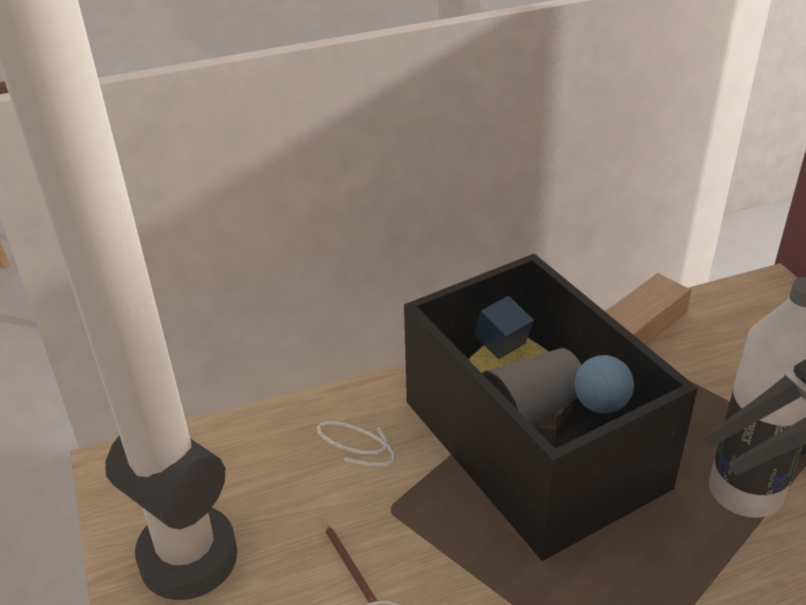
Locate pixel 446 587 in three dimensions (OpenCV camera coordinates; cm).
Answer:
(4.8, 31.7, 107.1)

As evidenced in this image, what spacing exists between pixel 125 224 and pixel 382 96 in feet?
1.894

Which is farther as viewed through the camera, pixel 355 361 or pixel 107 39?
pixel 107 39

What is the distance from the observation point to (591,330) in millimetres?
1189

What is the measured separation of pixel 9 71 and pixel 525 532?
73.0cm

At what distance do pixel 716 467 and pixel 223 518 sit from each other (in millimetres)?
582

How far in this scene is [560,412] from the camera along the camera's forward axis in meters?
1.234

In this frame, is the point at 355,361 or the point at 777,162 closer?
the point at 355,361

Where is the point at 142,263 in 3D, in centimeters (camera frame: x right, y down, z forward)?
(-22.6, -3.4, 83.5)

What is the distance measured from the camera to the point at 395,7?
4.612 metres

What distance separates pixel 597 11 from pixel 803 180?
40.4 cm

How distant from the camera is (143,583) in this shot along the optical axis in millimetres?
1084

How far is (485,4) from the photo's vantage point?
15.129 ft

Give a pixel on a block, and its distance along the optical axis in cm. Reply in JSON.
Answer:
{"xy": [503, 327], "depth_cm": 118.8}

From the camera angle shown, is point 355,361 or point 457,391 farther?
point 355,361

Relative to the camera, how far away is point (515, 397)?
108.9cm

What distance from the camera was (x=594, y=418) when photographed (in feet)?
4.114

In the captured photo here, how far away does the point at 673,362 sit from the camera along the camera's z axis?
4.420ft
